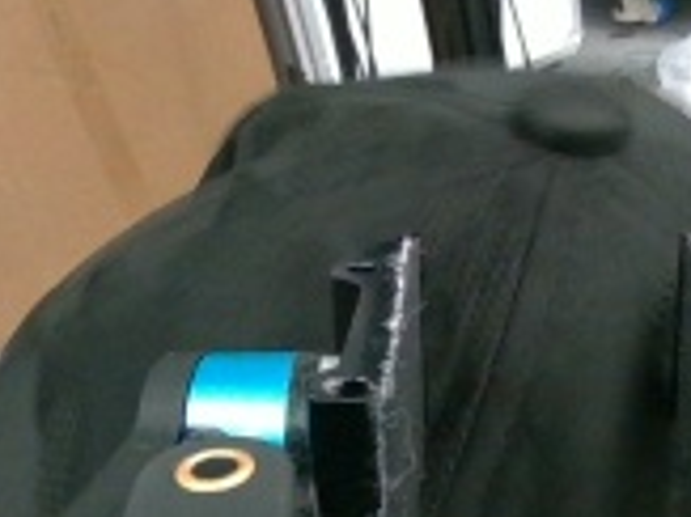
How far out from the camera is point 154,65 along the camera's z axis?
1859 mm

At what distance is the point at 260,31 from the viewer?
1.93 metres

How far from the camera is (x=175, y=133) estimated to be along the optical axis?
193.3 cm

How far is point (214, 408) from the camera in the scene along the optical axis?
3.27 inches

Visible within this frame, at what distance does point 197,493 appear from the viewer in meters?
0.07

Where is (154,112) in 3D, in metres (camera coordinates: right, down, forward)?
(-0.372, -0.291, 1.897)

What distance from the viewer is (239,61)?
193.0cm

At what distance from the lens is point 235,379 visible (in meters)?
0.09

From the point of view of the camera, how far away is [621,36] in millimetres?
2565

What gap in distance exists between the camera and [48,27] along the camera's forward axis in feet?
5.74
